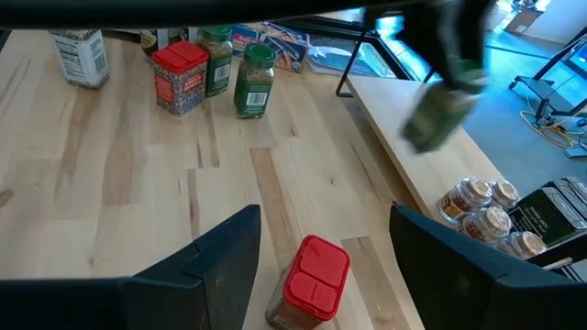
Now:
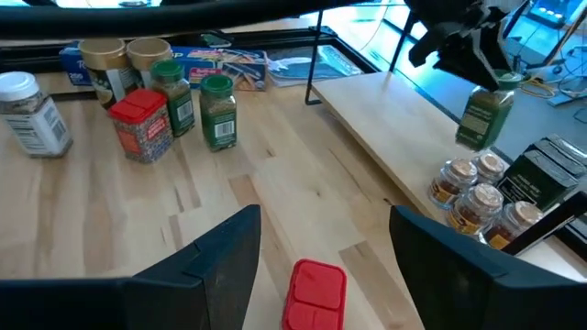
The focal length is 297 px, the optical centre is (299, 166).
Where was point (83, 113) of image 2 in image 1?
[123, 52]
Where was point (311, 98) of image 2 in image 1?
[342, 90]
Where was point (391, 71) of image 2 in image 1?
[424, 83]
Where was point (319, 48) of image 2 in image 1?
[360, 44]
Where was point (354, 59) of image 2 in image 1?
[390, 62]
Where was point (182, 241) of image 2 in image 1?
[197, 195]
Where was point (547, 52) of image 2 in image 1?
[575, 103]
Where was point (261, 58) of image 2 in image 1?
[304, 40]
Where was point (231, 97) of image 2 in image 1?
[270, 69]
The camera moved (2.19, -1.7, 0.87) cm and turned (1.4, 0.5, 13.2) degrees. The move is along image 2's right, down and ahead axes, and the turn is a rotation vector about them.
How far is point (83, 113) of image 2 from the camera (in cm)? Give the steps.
Same point in image 1: (123, 52)
Lens distortion: small
Corrected for the turn = (123, 52) rotated by (-1.4, -0.5, -13.2) degrees = (100, 103)
Parallax in x = 100 - 83 = 17 px
Pixels from centre = 100 - 299 = -199 px
Depth = (focal length · move right - pixels from centre · move ahead) / parallax = (297 · 2.19 - (-199) · 0.87) / 17 = (650.43 - (-173.13)) / 17 = 823.56 / 17 = 48.4 cm
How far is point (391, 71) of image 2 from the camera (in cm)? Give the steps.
Same point in image 1: (424, 83)
Lens distortion: small
Corrected for the turn = (424, 83) rotated by (-1.4, -0.5, -13.2) degrees = (399, 65)
Parallax in x = 399 - 391 = 8 px, too small to triangulate
Estimated depth ≈ 63.7 cm
